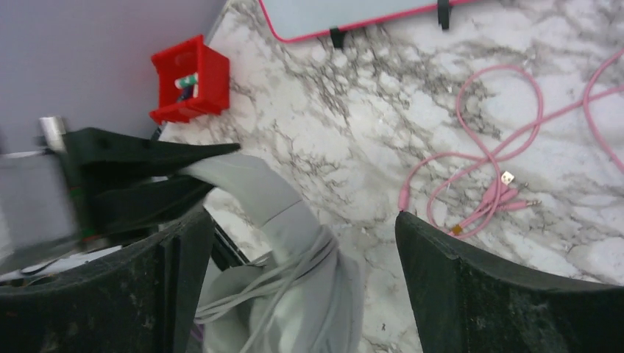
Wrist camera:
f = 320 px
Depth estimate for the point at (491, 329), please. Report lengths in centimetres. 6.9 cm
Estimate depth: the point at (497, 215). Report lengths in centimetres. 37.9 cm
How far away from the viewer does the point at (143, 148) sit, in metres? 0.209 m
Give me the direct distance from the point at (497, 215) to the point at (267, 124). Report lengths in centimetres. 37.5 cm
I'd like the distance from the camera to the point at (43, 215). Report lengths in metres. 0.125 m
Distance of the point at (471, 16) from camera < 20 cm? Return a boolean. false
